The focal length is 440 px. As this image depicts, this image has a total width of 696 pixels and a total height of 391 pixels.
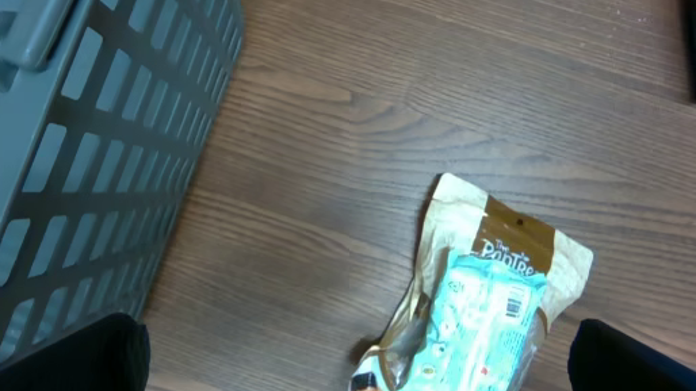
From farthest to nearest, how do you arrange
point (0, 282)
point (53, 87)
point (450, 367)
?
point (450, 367)
point (0, 282)
point (53, 87)

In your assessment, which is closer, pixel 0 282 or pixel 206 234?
pixel 0 282

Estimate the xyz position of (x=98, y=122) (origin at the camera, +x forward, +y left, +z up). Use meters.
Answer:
(0.191, 0.109, 0.032)

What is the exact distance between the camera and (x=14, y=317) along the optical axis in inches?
7.30

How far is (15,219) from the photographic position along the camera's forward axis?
16.2 centimetres

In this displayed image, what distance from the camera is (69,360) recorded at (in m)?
0.074

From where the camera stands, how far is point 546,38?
0.394 m

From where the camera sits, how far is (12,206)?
13.5 cm

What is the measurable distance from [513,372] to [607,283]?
0.126 m

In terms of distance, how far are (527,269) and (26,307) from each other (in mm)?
330

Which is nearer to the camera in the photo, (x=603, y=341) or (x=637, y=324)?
(x=603, y=341)

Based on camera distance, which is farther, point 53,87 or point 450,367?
point 450,367

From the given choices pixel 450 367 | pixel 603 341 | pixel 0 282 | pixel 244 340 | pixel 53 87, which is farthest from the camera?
pixel 244 340

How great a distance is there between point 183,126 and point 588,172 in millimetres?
342

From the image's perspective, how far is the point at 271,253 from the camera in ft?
1.279

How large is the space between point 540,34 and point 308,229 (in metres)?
0.275

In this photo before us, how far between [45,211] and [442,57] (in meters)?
0.327

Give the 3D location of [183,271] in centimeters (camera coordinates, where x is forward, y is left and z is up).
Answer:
(38.9, 14.5, -6.6)

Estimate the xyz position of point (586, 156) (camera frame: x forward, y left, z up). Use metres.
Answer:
(0.392, -0.215, 0.036)

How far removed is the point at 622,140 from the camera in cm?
39.2

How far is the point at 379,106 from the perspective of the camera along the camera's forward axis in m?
0.393

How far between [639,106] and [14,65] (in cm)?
45.2

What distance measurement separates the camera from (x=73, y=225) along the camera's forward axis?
0.671 ft
